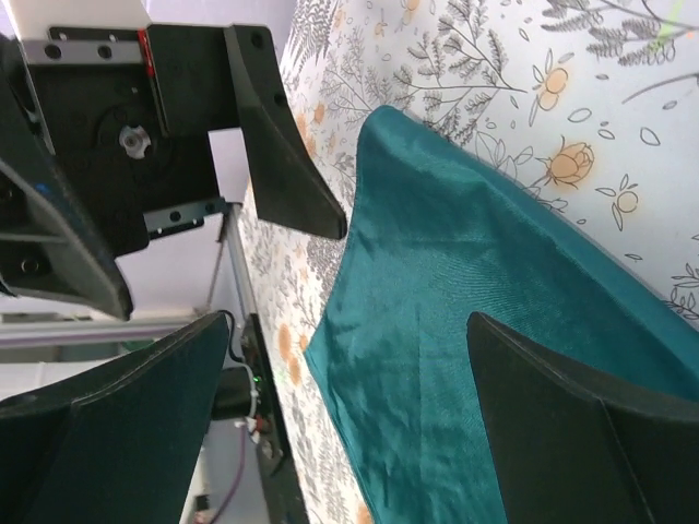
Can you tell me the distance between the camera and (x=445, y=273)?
24.0 cm

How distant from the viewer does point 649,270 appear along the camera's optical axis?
0.150 m

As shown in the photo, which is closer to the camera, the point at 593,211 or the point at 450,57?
the point at 593,211

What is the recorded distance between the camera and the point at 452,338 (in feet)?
0.772

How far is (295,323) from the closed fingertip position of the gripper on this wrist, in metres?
0.304

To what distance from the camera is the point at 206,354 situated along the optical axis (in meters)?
0.127

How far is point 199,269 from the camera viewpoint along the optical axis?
2.610 ft

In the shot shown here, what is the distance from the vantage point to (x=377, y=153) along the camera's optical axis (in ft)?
0.878

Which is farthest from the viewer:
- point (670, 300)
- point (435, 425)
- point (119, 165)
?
point (435, 425)

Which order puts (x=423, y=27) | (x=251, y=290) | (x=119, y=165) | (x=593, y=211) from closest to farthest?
(x=593, y=211) < (x=119, y=165) < (x=423, y=27) < (x=251, y=290)

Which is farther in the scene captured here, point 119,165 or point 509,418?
point 119,165

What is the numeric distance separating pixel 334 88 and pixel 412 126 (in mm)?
156

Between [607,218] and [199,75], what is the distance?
0.642ft

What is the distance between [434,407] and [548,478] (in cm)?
16.4

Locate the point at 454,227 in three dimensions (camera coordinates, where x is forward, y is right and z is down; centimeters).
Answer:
(22.8, 5.6, -2.1)

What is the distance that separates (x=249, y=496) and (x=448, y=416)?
46.3 centimetres

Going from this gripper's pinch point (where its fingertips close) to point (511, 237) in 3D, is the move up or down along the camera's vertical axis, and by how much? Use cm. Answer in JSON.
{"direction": "up", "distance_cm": 3.2}

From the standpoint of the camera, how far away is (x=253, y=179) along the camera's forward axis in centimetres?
23.5

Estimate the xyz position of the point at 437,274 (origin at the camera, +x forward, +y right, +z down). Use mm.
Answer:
(246, 50, 4)

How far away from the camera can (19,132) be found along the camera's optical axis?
0.146 metres

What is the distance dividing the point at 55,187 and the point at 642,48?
21.2 centimetres

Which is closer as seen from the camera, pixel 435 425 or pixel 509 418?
pixel 509 418

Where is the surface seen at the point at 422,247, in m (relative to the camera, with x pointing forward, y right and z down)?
(0.257, 0.043, -0.012)

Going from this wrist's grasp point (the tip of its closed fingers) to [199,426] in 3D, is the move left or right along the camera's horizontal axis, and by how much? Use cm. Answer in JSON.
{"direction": "left", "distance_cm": 4.2}

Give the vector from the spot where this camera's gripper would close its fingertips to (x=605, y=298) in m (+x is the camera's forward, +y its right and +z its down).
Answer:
(0.002, 0.092, -0.008)

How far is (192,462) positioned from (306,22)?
1.448 feet

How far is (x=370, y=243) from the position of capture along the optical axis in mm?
308
